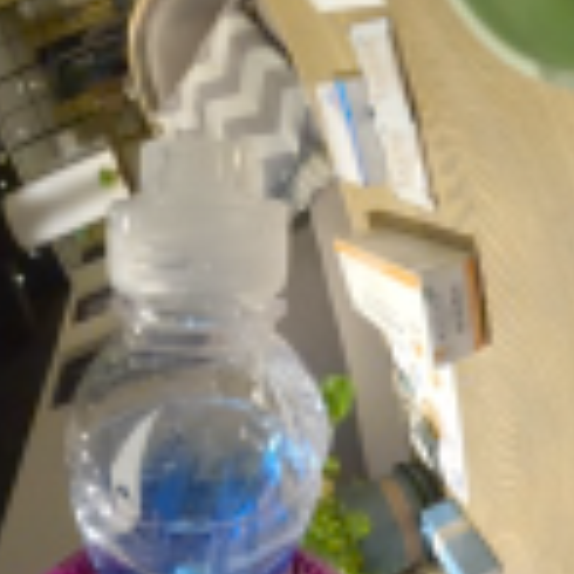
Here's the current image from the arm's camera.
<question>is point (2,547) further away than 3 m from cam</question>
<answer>No.</answer>
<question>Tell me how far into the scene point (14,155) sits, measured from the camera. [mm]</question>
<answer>5674 mm.</answer>
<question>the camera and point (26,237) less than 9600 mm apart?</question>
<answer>Yes.</answer>
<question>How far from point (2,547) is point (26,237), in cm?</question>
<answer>359.8 cm.</answer>
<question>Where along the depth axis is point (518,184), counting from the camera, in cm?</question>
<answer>27.2 cm.</answer>
